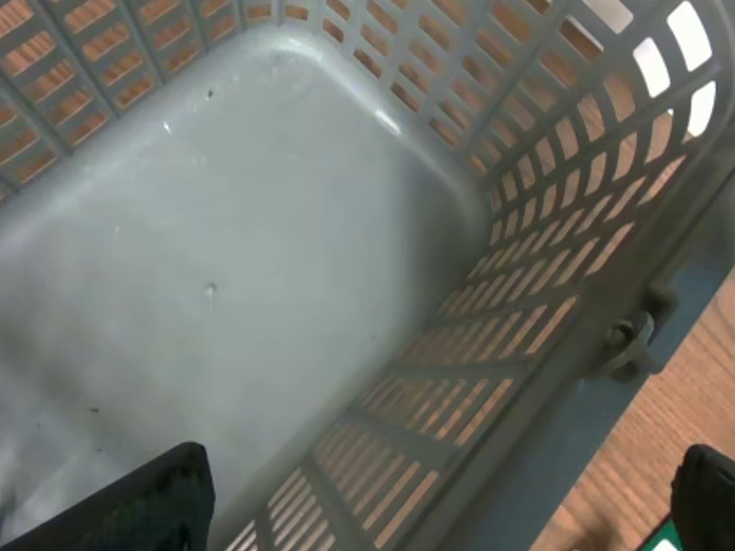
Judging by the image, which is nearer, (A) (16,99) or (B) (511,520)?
(B) (511,520)

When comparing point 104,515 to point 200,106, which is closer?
point 104,515

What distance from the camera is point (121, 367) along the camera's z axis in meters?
0.354

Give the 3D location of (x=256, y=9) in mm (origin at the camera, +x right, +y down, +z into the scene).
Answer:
(-73, -179, 395)

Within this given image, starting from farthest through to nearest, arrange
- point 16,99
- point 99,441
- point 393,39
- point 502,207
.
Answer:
point 502,207
point 393,39
point 99,441
point 16,99

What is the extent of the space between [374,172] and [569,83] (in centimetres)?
16.0

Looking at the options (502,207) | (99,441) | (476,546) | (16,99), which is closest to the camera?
(476,546)

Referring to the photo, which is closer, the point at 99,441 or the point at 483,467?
the point at 483,467

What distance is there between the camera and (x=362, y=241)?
39.7 centimetres

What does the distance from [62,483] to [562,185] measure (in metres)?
0.327

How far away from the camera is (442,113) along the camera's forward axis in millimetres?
384

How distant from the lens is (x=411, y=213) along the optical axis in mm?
407

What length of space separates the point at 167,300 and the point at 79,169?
0.315 ft

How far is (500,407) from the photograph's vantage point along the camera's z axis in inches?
5.38

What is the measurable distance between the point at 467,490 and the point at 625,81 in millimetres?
217

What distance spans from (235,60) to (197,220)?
0.387ft

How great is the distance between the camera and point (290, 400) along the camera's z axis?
1.199 feet

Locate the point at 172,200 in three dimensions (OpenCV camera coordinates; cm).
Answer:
(-12.2, -4.8, 38.1)

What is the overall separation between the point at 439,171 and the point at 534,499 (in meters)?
0.322

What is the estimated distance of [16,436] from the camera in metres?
0.337

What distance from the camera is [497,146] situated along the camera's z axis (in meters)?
0.369

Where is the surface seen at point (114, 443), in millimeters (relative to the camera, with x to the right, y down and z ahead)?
(-142, 96, 344)

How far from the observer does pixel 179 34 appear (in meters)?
0.363
